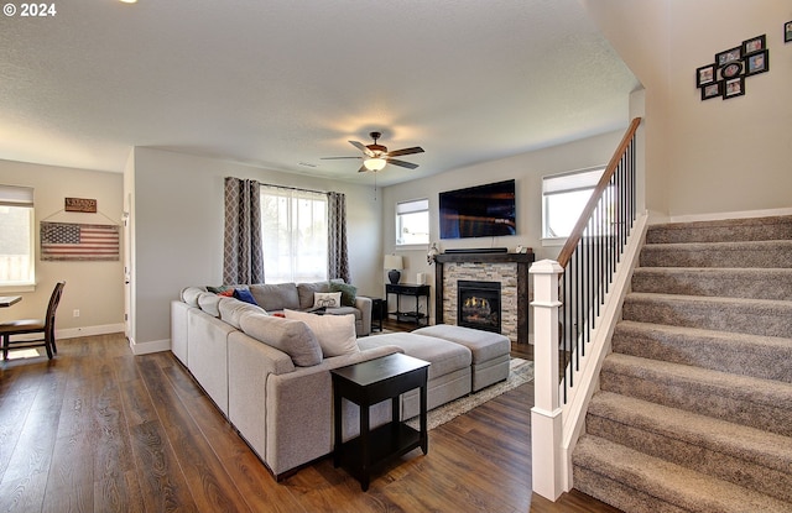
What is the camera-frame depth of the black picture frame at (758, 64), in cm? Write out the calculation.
Edges: (768, 50), (746, 75)
Actual size parallel to the image plane ≈ 29.8 cm
Size in pixels = √((768 − 746)² + (75 − 50)²) = 33 px
Focal length ≈ 360 px
Distance = focal length × actual size ÷ size in pixels = 360 × 29.8 ÷ 33 = 325.1 cm
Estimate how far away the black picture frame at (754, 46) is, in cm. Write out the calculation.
Edges: (742, 49), (766, 41)
Actual size parallel to the image plane ≈ 22.4 cm
Size in pixels = √((766 − 742)² + (49 − 41)²) = 25 px
Distance = focal length × actual size ÷ size in pixels = 360 × 22.4 ÷ 25 = 322.6 cm
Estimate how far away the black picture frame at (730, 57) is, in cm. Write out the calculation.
Edges: (714, 61), (741, 52)
Actual size parallel to the image plane ≈ 26.1 cm
Size in pixels = √((741 − 714)² + (61 − 52)²) = 28 px
Distance = focal length × actual size ÷ size in pixels = 360 × 26.1 ÷ 28 = 335.6 cm
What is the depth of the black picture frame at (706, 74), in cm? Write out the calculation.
Edges: (713, 63), (697, 87)
Actual size parallel to the image plane ≈ 27.8 cm
Size in pixels = √((713 − 697)² + (87 − 63)²) = 29 px
Distance = focal length × actual size ÷ size in pixels = 360 × 27.8 ÷ 29 = 345.1 cm
